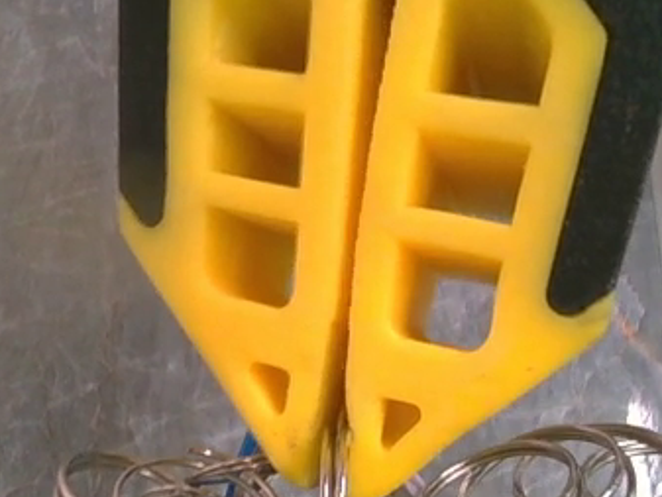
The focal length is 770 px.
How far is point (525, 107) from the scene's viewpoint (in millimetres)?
72

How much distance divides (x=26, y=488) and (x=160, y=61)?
0.23 m

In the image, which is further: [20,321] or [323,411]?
[20,321]

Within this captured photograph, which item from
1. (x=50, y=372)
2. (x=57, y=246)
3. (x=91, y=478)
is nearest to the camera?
(x=91, y=478)

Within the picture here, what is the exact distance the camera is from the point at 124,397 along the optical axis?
0.29m

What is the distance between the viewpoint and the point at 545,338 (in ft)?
0.25

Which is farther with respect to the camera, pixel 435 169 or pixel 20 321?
pixel 20 321

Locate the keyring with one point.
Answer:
[643,482]

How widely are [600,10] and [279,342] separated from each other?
1.79 inches

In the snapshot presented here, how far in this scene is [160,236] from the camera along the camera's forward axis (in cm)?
8.7

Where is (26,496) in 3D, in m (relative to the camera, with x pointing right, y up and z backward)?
(-0.109, -0.088, -0.270)

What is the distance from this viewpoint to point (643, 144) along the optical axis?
0.07 metres

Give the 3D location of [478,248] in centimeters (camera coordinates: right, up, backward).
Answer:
(1.4, 0.0, -7.6)

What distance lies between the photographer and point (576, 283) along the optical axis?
0.07 m

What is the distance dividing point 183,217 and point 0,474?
23.2cm

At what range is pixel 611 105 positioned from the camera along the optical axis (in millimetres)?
69

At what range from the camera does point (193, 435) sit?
0.28 meters
